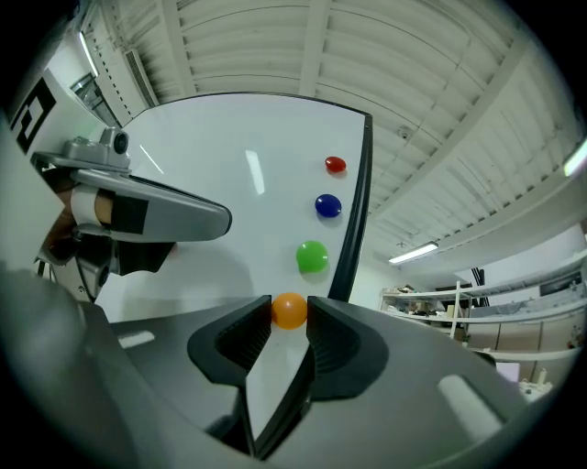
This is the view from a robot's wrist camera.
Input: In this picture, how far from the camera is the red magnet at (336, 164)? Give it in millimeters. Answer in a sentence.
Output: The red magnet at (336, 164) has a depth from the camera of 169 millimeters.
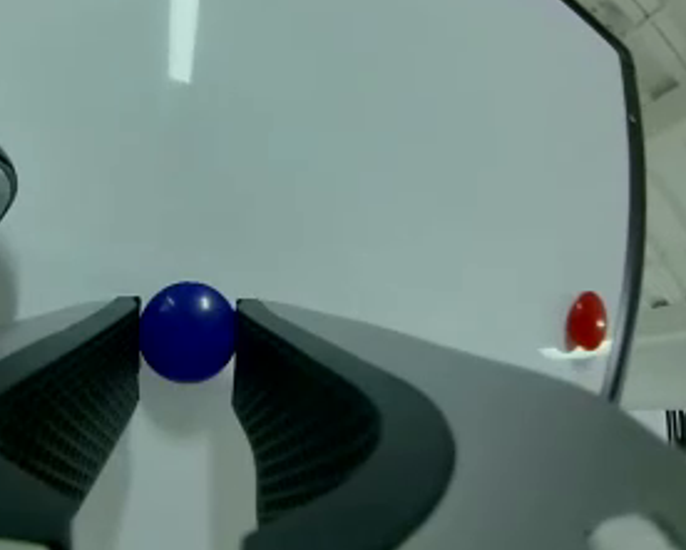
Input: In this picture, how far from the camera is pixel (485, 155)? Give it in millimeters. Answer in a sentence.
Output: Pixel (485, 155) has a depth from the camera of 195 millimeters.
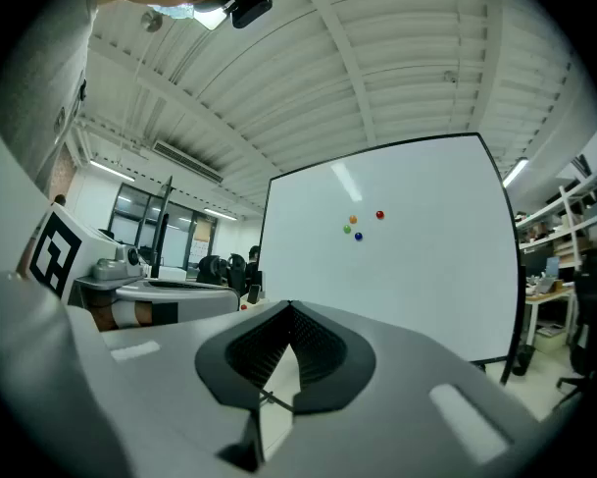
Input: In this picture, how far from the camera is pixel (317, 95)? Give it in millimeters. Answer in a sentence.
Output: Pixel (317, 95) has a depth from the camera of 1177 millimeters.
